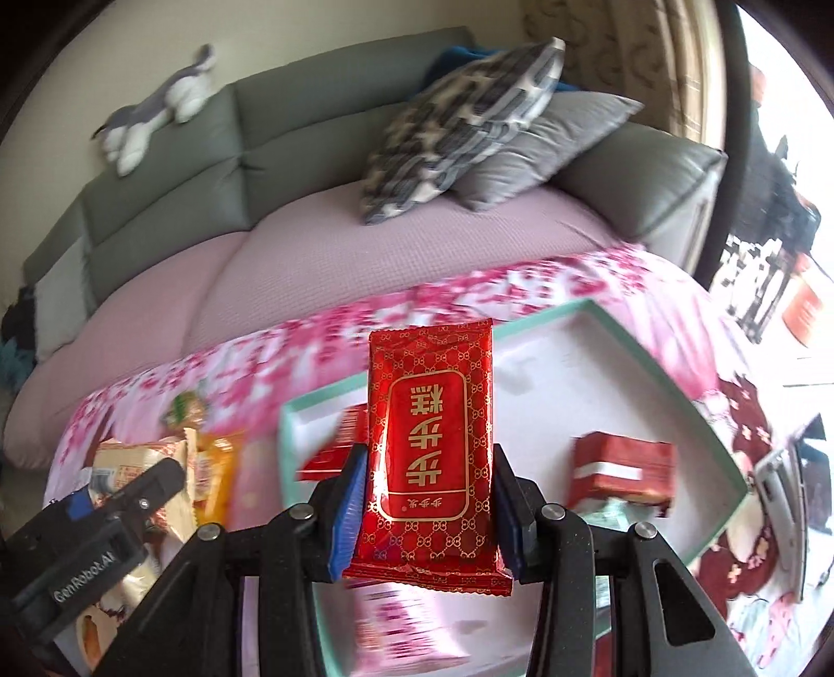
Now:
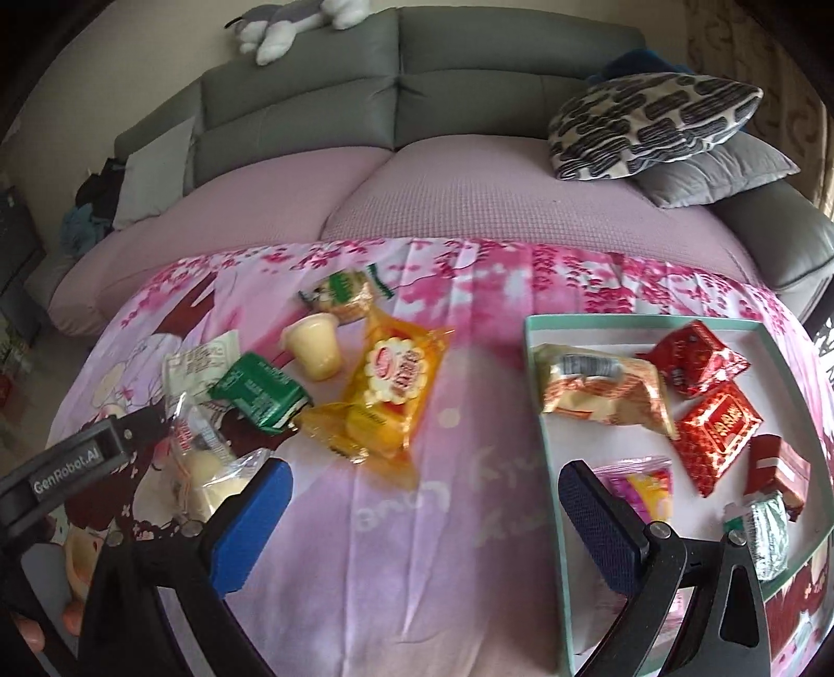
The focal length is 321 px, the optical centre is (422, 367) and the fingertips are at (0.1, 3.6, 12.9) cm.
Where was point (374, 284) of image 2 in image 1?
[200, 400]
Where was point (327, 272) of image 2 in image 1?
[179, 390]
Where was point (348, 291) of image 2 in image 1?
[184, 411]
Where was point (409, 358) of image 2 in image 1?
[204, 465]
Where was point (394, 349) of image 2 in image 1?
[194, 462]
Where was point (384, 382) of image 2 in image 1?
[190, 488]
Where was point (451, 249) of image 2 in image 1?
[262, 342]
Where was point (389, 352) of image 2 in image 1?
[196, 463]
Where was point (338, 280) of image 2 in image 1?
[179, 402]
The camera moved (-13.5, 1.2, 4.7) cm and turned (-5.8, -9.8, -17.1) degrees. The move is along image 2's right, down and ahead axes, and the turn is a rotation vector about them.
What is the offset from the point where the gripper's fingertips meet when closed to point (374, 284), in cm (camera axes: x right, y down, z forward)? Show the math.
Same point in image 1: (200, 400)
Lens distortion: too large to triangulate
Estimated depth ≈ 25.7 cm
Right of the camera ≈ -4.0 cm
Down from the camera ≈ -6.8 cm
From the fingertips = (right, down, depth) - fingertips = (-4.0, -6.8, 25.7) - (0.1, 3.6, 12.9) = (-4.1, -10.4, 12.8) cm
If I closed now, would that point be between the fingertips? no
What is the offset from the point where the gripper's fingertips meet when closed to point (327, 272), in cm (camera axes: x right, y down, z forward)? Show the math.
Same point in image 1: (179, 390)
Lens distortion: too large to triangulate
Estimated depth ≈ 30.3 cm
Right of the camera ≈ -9.6 cm
Down from the camera ≈ -9.6 cm
From the fingertips = (right, down, depth) - fingertips = (-9.6, -9.6, 30.3) - (0.1, 3.6, 12.9) = (-9.7, -13.2, 17.4) cm
If I closed now, would that point be between the fingertips? no
